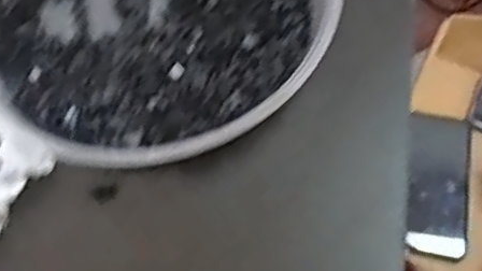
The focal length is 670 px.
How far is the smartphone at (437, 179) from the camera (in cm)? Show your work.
Edges: (440, 117), (434, 258)
Physical size across the line of sight ≈ 15.6 cm
Size in the image = √((440 - 434)² + (258 - 117)²) = 141 px
Depth = focal length × physical size / size in the image = 670 × 15.6 / 141 = 74.1 cm
